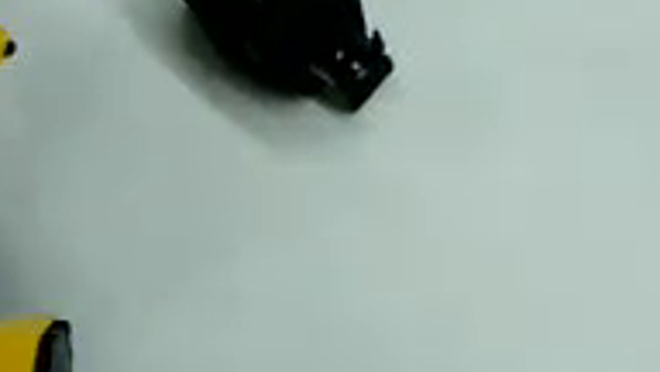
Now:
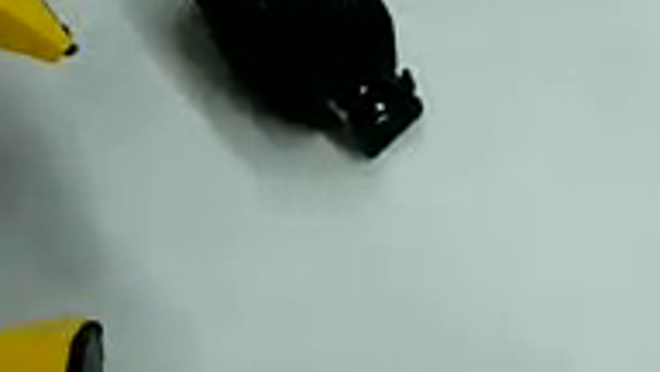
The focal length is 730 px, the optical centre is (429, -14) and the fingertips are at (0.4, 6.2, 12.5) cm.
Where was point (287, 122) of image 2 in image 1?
[280, 93]
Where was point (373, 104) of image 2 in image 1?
[350, 65]
